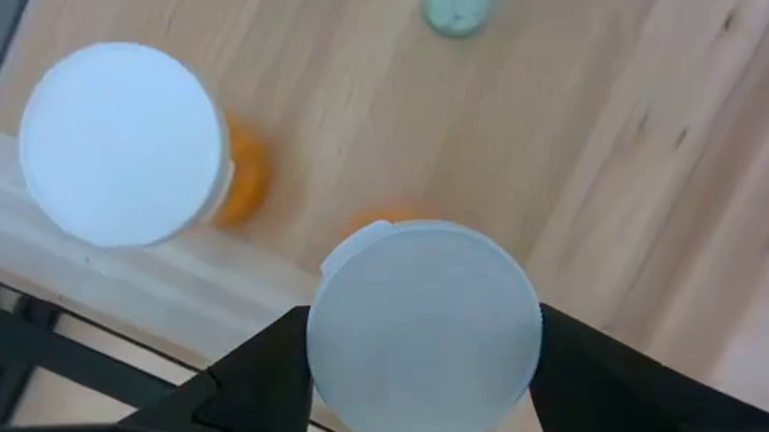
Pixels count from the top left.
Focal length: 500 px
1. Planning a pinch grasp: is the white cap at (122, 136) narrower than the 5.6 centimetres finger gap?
Yes.
